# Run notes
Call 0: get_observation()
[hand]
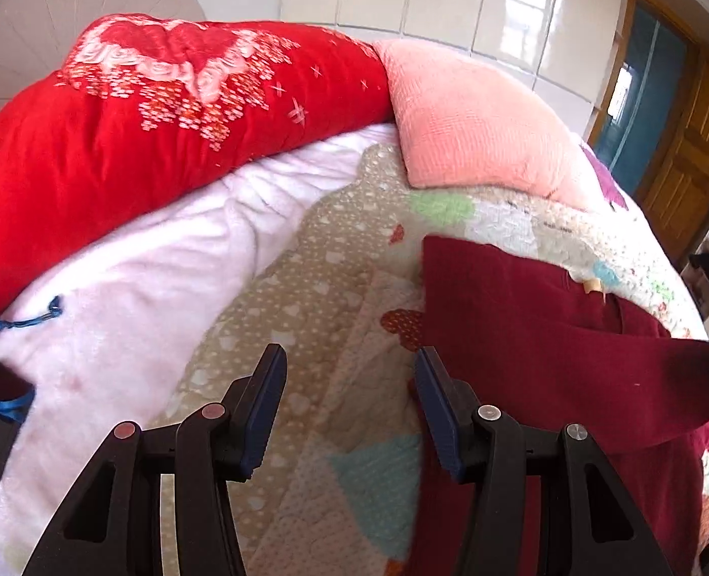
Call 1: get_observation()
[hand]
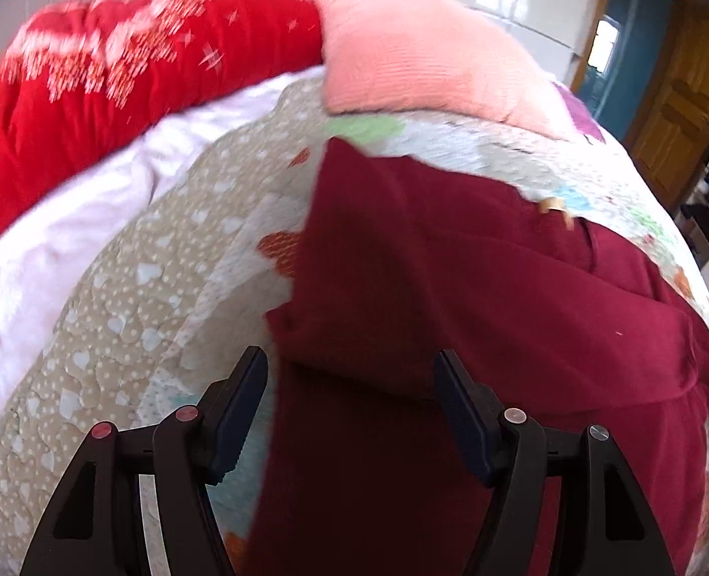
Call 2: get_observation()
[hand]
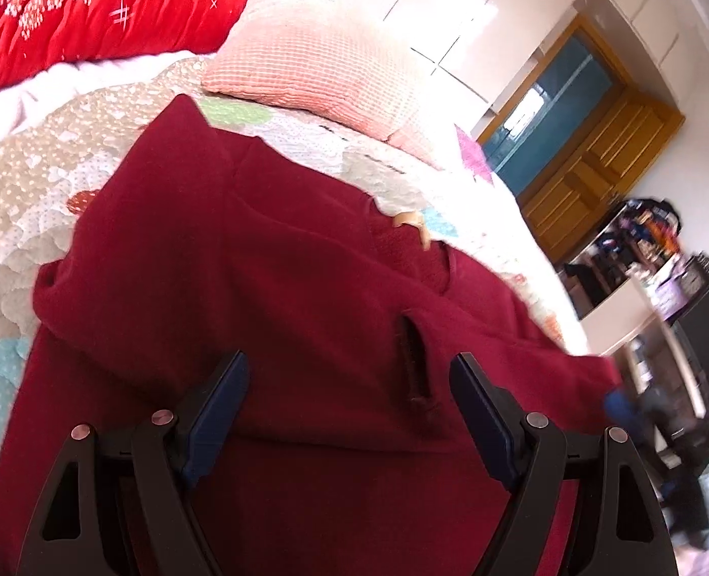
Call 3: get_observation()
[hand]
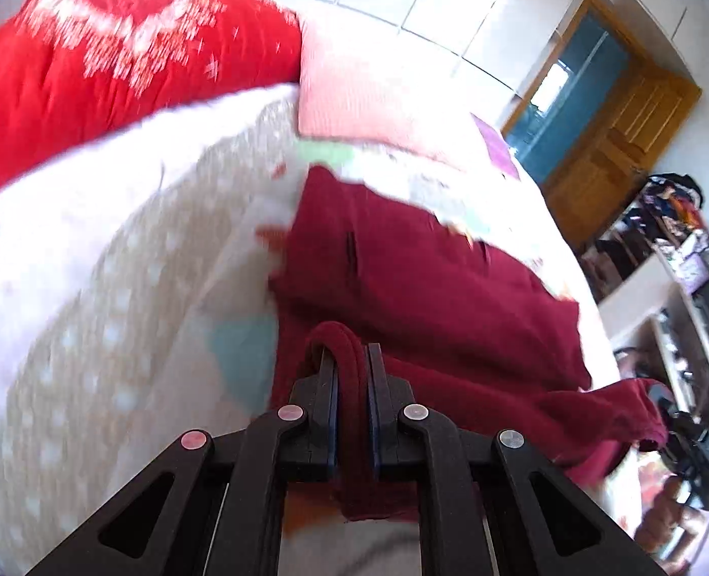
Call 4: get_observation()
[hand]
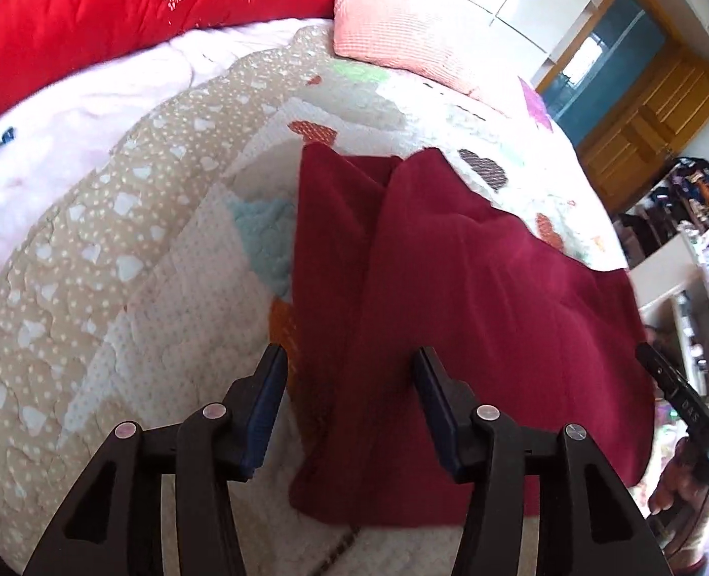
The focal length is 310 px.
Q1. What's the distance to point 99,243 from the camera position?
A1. Around 13 centimetres.

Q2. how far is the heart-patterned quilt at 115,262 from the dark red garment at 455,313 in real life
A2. Around 18 centimetres.

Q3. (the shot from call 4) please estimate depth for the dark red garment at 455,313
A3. Around 15 centimetres.

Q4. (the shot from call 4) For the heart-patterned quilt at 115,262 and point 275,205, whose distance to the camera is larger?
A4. Point 275,205.

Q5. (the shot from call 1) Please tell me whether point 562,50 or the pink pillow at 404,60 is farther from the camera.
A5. Point 562,50.

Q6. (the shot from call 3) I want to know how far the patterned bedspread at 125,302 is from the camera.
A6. Around 18 centimetres.

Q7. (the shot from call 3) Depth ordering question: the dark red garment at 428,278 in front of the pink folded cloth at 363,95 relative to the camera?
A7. Yes.

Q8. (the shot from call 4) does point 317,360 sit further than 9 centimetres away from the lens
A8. Yes.

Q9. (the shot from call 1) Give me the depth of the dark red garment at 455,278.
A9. Around 18 centimetres.

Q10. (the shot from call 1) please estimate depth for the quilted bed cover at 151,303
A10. Around 16 centimetres.

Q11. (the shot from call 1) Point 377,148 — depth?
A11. Around 28 centimetres.

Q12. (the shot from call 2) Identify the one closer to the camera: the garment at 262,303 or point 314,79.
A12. The garment at 262,303.

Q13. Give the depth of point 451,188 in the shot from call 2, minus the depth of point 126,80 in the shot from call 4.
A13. 25 centimetres.

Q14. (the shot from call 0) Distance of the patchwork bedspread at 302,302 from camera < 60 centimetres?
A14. Yes.

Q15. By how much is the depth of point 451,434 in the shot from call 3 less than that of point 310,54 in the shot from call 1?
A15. 35 centimetres.

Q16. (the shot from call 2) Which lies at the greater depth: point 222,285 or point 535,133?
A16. Point 535,133.

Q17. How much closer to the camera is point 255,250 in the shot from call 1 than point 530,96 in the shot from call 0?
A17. 20 centimetres.

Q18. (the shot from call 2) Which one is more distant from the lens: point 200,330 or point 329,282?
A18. Point 329,282.

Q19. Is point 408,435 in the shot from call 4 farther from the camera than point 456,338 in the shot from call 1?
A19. No.

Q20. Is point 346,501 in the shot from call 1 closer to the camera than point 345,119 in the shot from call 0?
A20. Yes.

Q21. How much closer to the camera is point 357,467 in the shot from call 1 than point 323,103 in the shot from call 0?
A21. 27 centimetres.

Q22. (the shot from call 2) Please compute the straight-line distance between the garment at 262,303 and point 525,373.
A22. Around 19 centimetres.

